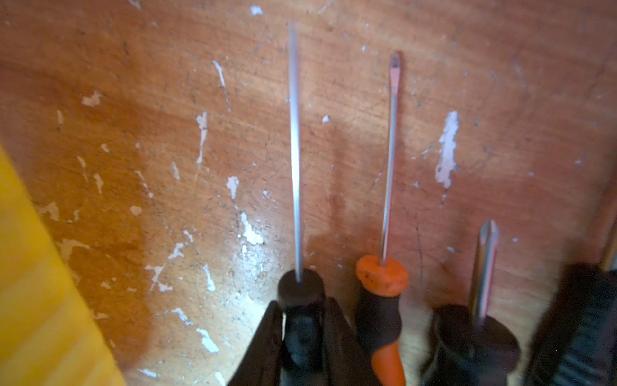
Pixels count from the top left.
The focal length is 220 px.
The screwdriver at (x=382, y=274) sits 4 cm from the gripper's fingertips.
